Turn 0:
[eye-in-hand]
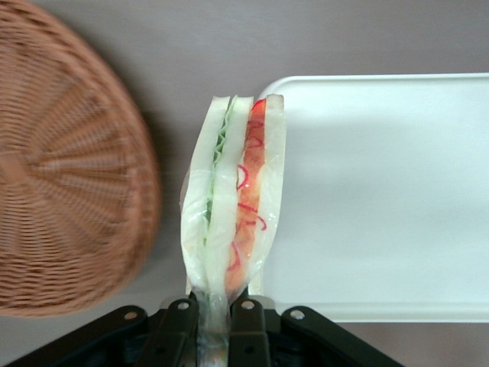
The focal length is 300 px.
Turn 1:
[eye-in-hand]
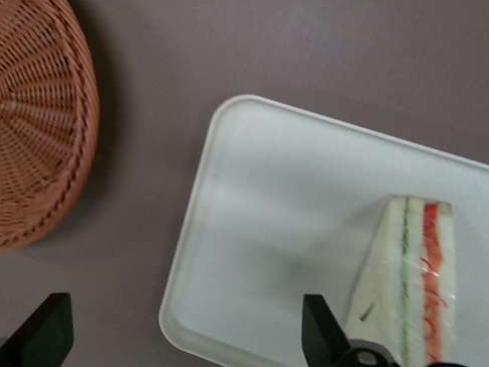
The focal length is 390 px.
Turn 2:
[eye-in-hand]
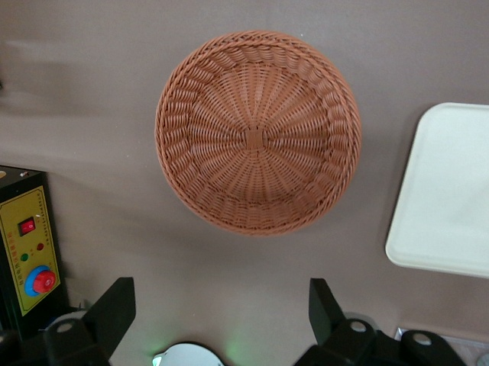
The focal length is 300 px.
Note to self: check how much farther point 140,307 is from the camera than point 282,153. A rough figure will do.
Approx. 19 centimeters
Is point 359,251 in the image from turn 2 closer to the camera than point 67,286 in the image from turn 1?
No
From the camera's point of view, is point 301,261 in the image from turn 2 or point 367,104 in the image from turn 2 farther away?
Point 301,261 in the image from turn 2
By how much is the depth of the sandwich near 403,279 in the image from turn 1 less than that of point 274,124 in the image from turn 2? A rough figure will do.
14 centimeters
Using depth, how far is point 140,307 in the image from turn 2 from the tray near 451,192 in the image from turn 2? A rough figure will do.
Approx. 63 centimeters
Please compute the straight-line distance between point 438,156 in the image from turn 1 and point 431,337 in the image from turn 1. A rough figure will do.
Approx. 14 centimeters
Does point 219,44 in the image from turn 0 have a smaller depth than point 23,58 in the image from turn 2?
Yes
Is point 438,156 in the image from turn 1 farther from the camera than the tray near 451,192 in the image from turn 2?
No
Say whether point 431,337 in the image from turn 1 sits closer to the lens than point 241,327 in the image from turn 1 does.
Yes
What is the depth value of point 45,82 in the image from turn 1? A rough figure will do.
Approx. 35 centimeters
